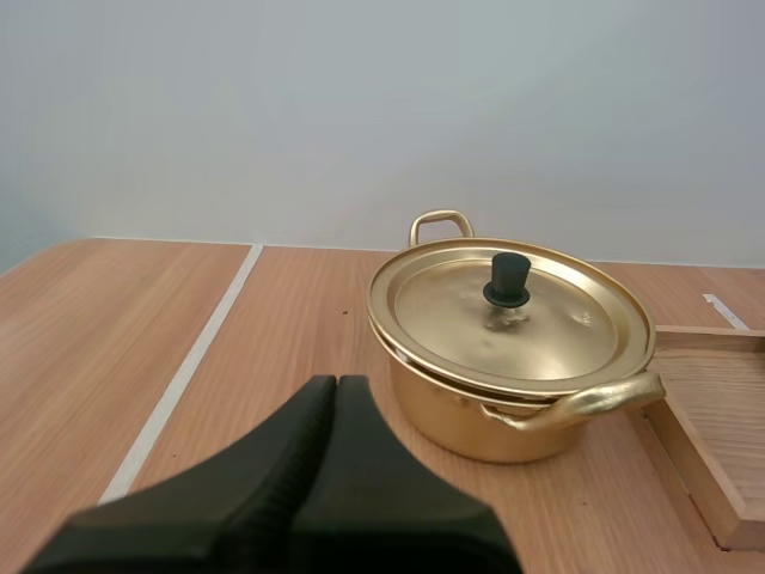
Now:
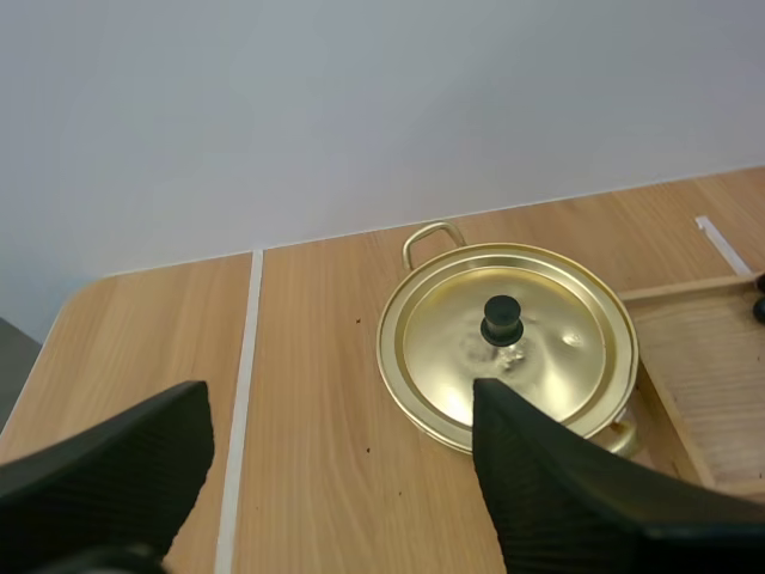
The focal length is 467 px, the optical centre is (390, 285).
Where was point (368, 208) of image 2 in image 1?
[379, 224]
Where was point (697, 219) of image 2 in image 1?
[705, 295]
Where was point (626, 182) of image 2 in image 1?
[634, 256]
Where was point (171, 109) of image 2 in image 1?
[225, 69]
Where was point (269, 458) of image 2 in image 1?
[207, 411]
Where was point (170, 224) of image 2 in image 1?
[181, 192]
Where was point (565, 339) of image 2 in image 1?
[574, 316]
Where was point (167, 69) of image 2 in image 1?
[234, 30]
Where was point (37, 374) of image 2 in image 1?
out of view
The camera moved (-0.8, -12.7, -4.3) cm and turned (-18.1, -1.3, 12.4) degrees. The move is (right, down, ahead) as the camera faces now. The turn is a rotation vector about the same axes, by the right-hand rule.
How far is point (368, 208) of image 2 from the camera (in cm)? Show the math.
Match in image 1: (379, 224)
Lens distortion: small
Without the rotation = (379, 224) rotated by (18.1, 1.3, -12.4) degrees = (358, 66)
Disparity in y = 66 − 208 = -142 px
Pixels from centre = 66 − 285 = -219 px
Depth = (focal length × move down − pixels from centre × move ahead) / disparity = (467 × (-12.7) − (-219) × (-4.3)) / (-142) = (-5930.9 − 941.7) / (-142) = -6872.6 / (-142) = 48.4 cm
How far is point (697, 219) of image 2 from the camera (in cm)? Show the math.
Match in image 1: (705, 295)
Lens distortion: small
Without the rotation = (705, 295) rotated by (18.1, 1.3, -12.4) degrees = (721, 66)
Disparity in y = 66 − 219 = -153 px
Pixels from centre = 66 − 285 = -219 px
Depth = (focal length × move down − pixels from centre × move ahead) / disparity = (467 × (-12.7) − (-219) × (-4.3)) / (-153) = (-5930.9 − 941.7) / (-153) = -6872.6 / (-153) = 44.9 cm
